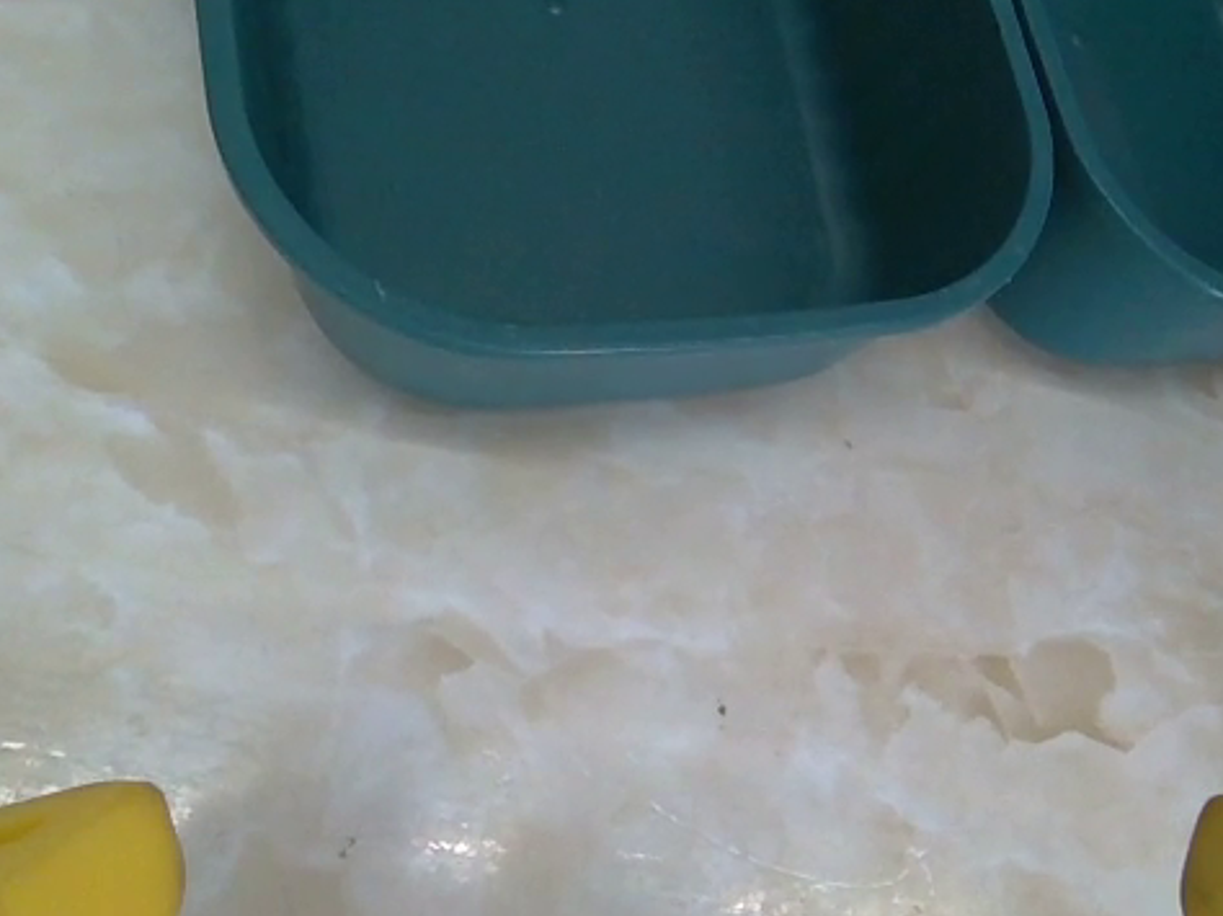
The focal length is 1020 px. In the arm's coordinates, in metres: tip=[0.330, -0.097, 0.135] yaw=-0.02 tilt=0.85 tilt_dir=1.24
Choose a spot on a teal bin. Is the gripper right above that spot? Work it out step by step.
Teal bin: at (584, 119)
Spot straight below the gripper: (482, 835)
Offset right in the picture: about 0.014 m
Offset up in the picture: about 0.170 m
Picture right, in the arm's axes = (cos(yaw), sin(yaw)) = (cos(-0.02), sin(-0.02)) = (1.000, -0.020)
Picture up, in the arm's axes = (-sin(yaw), cos(yaw)) = (0.020, 1.000)
Move = offset right * picture right + offset up * picture up = 0.014 * (1.000, -0.020) + 0.170 * (0.020, 1.000) = (0.017, 0.170) m
Target = tip + move = (0.330, -0.097) + (0.017, 0.170) = (0.347, 0.073) m
Distance to move = sqrt(0.017^2 + 0.170^2) = 0.171 m
Lined up (within 0.02 m)? 0.171 >= 0.02, so no
